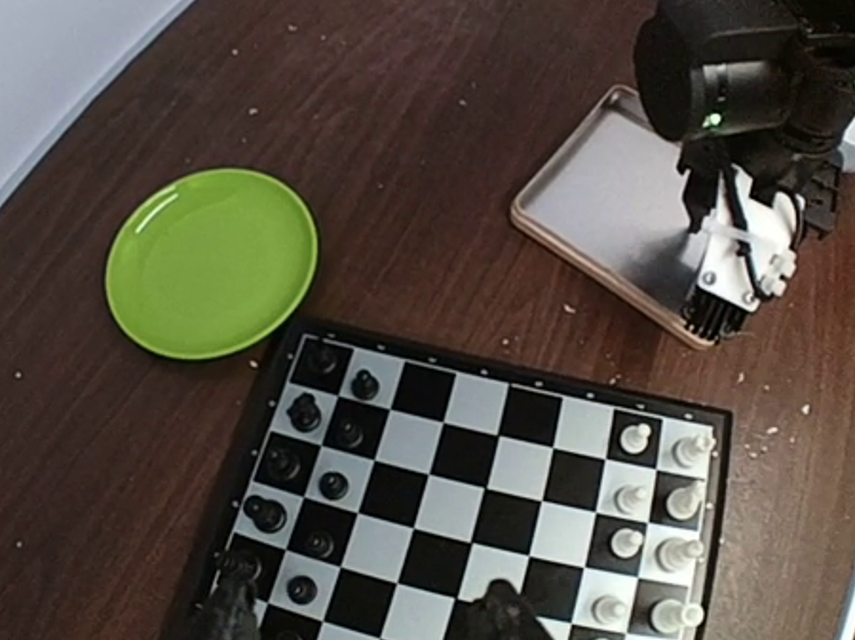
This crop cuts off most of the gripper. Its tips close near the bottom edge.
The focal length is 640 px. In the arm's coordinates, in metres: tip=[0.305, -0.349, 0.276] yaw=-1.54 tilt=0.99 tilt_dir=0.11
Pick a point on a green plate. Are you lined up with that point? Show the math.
Green plate: pixel (211, 261)
Going straight down, the gripper lands at: (414, 631)
Error right in the picture ~ -0.135 m
Error up in the picture ~ 0.238 m
Picture right, in the arm's axes = (cos(yaw), sin(yaw)) = (cos(-1.54), sin(-1.54)) = (0.031, -1.000)
Picture up, in the arm's axes = (-sin(yaw), cos(yaw)) = (1.000, 0.031)
Move = error right * picture right + error up * picture up = -0.135 * (0.031, -1.000) + 0.238 * (1.000, 0.031) = (0.234, 0.142) m
New position = tip + move = (0.305, -0.349) + (0.234, 0.142) = (0.539, -0.207) m
Length of the move = sqrt(0.234**2 + 0.142**2) = 0.274 m
Lined up (within 0.02 m)? 0.274 >= 0.02, so no
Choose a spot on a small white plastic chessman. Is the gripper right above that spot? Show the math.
Small white plastic chessman: pixel (671, 616)
Going straight down, the gripper lands at: (414, 631)
Error right in the picture ~ 0.138 m
Error up in the picture ~ -0.005 m (as if seen from straight overhead; perspective puts the point's pixel above the landing spot)
Picture right, in the arm's axes = (cos(yaw), sin(yaw)) = (cos(-1.54), sin(-1.54)) = (0.031, -1.000)
Picture up, in the arm's axes = (-sin(yaw), cos(yaw)) = (1.000, 0.031)
Move = error right * picture right + error up * picture up = 0.138 * (0.031, -1.000) + (-0.005) * (1.000, 0.031) = (-0.001, -0.138) m
New position = tip + move = (0.305, -0.349) + (-0.001, -0.138) = (0.304, -0.487) m
Length of the move = sqrt((-0.001)**2 + (-0.138)**2) = 0.138 m
Lined up (within 0.02 m)? 0.138 >= 0.02, so no
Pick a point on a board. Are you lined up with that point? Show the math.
Board: pixel (481, 470)
Going straight down, the gripper lands at: (414, 631)
Error right in the picture ~ 0.038 m
Error up in the picture ~ 0.088 m
Picture right, in the arm's axes = (cos(yaw), sin(yaw)) = (cos(-1.54), sin(-1.54)) = (0.031, -1.000)
Picture up, in the arm's axes = (-sin(yaw), cos(yaw)) = (1.000, 0.031)
Move = error right * picture right + error up * picture up = 0.038 * (0.031, -1.000) + 0.088 * (1.000, 0.031) = (0.089, -0.035) m
New position = tip + move = (0.305, -0.349) + (0.089, -0.035) = (0.394, -0.384) m
Length of the move = sqrt(0.089**2 + (-0.035)**2) = 0.096 m
Lined up (within 0.02 m)? 0.096 >= 0.02, so no
